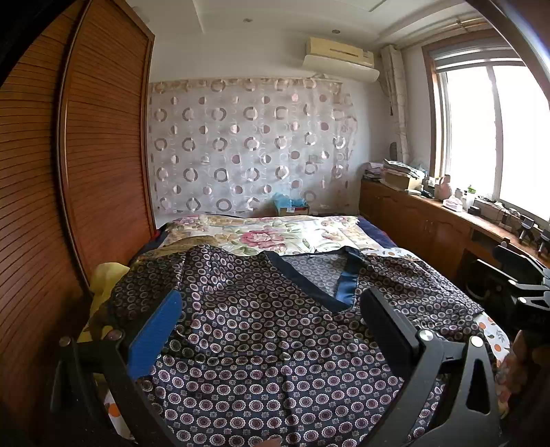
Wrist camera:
Of the two, the spot at <308, 266> and the spot at <426, 142>, which is closest to the camera?
the spot at <308, 266>

depth of the spot at <424, 191>
[metres]
1.46 metres

What is the depth value of the spot at <199, 192>? [metres]
2.03 metres

From where this photo was taken, how far away is the spot at <359, 223>? [metres]
1.42 metres

